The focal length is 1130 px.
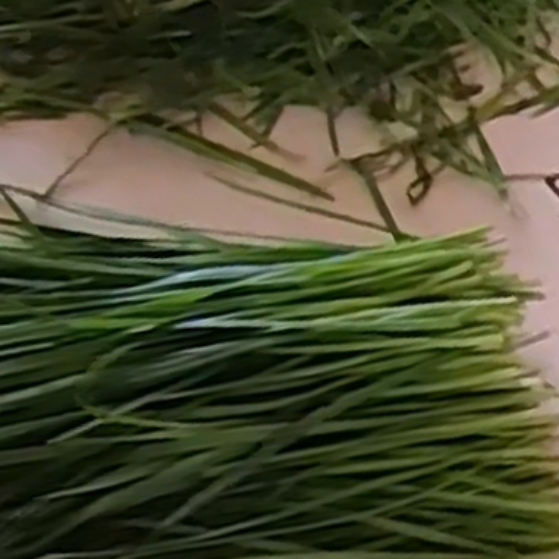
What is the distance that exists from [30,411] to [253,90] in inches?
10.91

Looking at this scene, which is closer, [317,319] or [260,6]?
[317,319]

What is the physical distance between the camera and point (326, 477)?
48.0cm

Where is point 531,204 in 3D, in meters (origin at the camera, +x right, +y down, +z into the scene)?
(0.144, -0.043, 0.650)

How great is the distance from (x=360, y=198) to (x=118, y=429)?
0.239 meters

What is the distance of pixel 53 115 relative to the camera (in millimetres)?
680

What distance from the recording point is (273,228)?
0.578 meters

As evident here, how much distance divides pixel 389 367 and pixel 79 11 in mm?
331

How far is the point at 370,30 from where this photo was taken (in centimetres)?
70.6

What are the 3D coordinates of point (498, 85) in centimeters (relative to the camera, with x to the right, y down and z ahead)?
(13.6, -12.1, 71.3)

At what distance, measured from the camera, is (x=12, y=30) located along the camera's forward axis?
27.53 inches

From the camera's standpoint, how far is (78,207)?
61.5 cm

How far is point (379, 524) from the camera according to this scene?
0.479m

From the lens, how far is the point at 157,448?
18.90 inches

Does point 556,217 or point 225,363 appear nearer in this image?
point 225,363

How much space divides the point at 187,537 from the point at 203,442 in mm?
41

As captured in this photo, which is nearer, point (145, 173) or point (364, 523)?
point (364, 523)

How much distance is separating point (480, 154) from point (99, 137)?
22.8 centimetres

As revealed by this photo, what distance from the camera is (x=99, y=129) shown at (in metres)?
0.670

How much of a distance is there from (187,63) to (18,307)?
22.3 centimetres

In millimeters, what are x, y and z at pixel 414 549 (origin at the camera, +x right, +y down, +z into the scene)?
(57, 115, 478)
